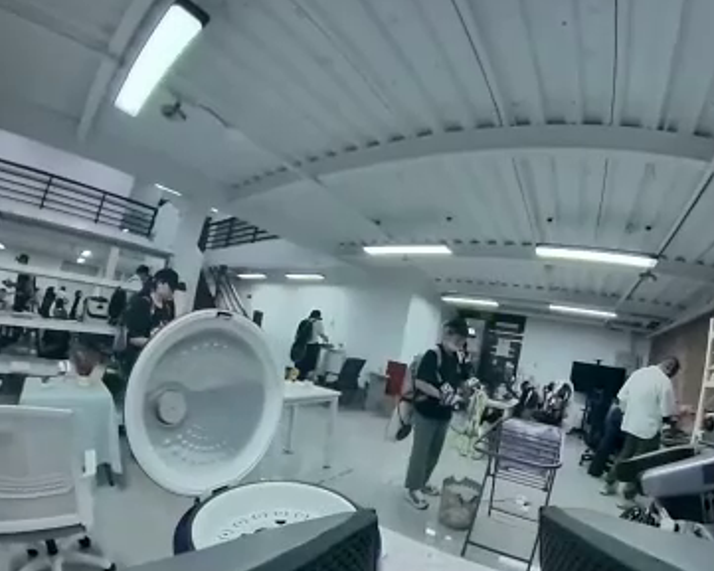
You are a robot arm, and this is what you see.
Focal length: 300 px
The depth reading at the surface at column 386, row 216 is 4.0 m.
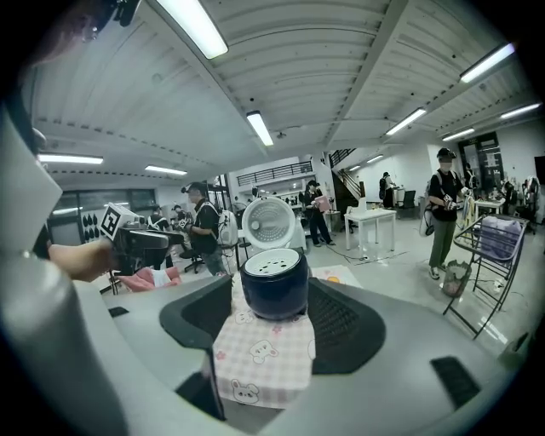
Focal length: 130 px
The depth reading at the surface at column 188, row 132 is 2.0 m.
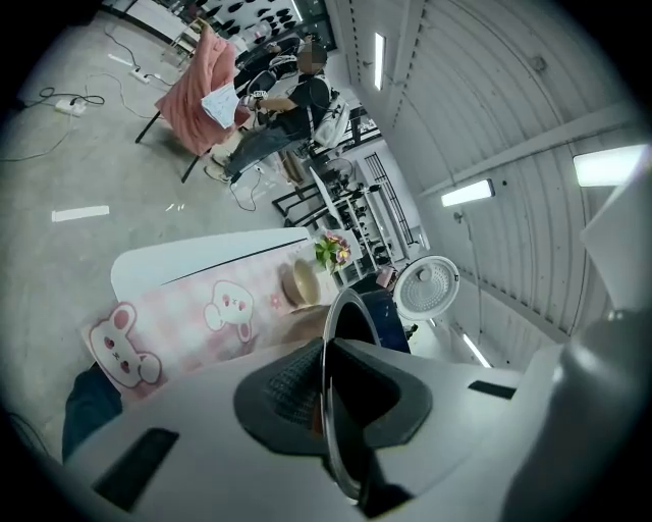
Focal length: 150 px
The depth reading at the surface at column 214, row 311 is 0.2 m.
